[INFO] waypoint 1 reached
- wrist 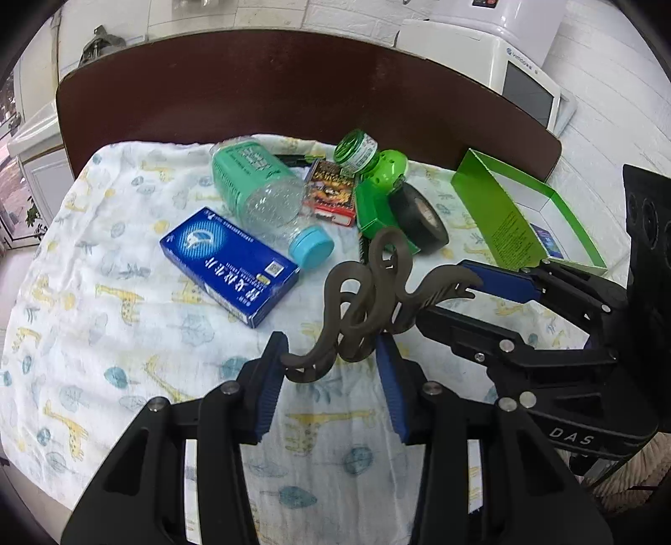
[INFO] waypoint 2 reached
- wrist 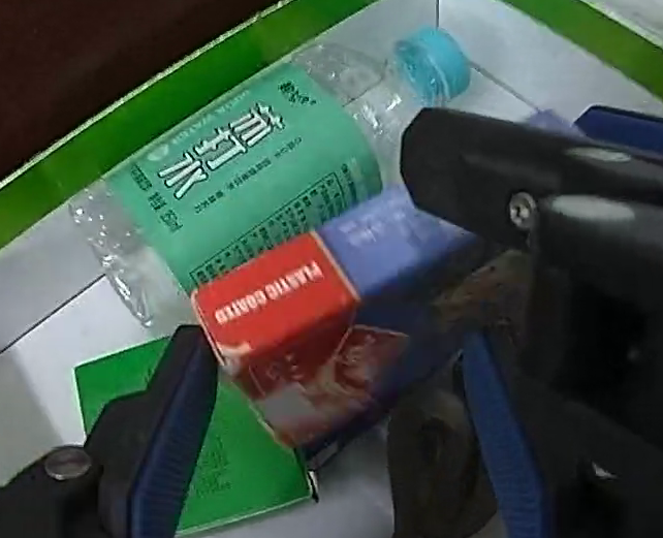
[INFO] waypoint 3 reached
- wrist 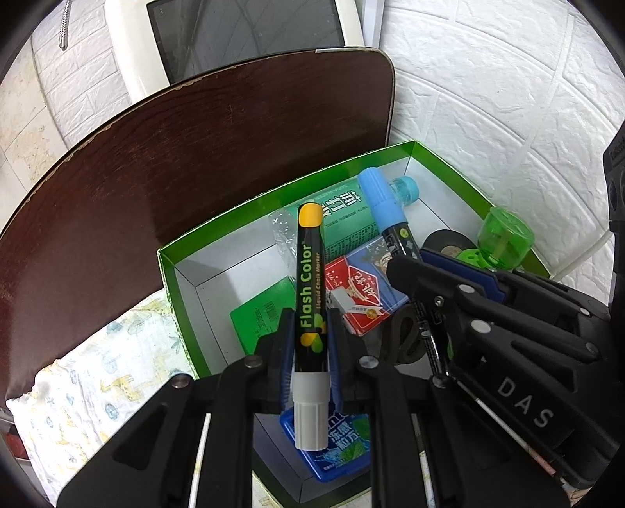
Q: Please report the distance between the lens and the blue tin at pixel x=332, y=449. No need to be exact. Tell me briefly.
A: It's 93 mm away.
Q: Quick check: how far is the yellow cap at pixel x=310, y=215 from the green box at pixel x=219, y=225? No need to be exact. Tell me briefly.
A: They're about 77 mm apart.
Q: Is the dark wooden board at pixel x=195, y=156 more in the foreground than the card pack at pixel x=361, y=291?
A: yes
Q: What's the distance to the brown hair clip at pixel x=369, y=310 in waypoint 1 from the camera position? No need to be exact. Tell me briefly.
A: Somewhere near 112 mm.
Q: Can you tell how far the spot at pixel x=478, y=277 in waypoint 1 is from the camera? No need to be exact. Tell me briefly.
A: About 131 mm from the camera.
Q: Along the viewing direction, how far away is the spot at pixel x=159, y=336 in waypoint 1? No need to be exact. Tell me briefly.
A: Roughly 134 mm from the viewpoint.
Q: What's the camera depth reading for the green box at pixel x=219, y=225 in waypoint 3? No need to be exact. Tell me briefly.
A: It's 165 mm away.
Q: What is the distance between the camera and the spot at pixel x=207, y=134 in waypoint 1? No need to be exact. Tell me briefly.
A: It's roughly 235 mm from the lens.
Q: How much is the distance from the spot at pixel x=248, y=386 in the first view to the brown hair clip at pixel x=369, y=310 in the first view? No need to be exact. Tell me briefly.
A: The distance is about 60 mm.
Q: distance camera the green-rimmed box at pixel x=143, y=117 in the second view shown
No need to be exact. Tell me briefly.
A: Estimated at 193 mm.
